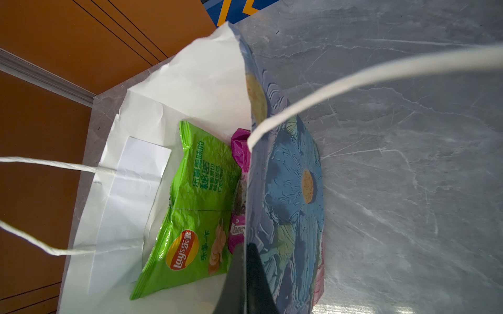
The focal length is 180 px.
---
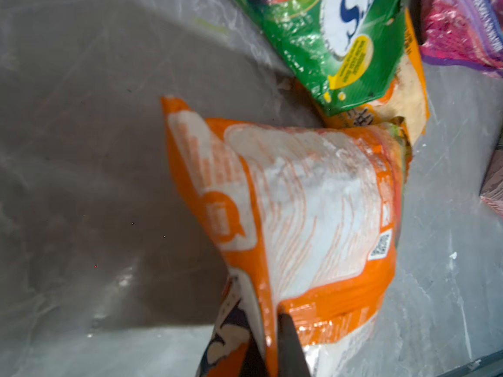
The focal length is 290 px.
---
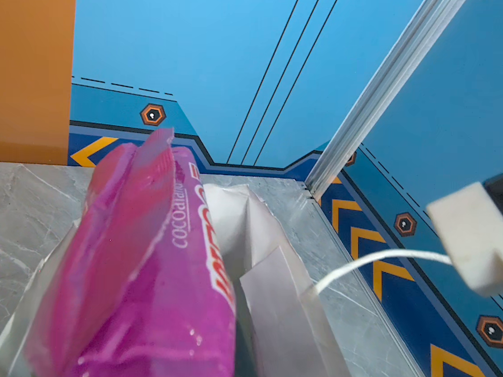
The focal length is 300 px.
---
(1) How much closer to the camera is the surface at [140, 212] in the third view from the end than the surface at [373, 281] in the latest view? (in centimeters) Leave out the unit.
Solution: 51.2
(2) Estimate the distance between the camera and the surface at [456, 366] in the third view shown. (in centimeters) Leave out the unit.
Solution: 56.5
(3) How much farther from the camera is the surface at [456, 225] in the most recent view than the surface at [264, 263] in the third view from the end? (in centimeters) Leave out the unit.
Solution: 2.4
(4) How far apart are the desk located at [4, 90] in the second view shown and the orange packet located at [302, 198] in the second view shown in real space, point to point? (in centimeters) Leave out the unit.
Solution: 9.7
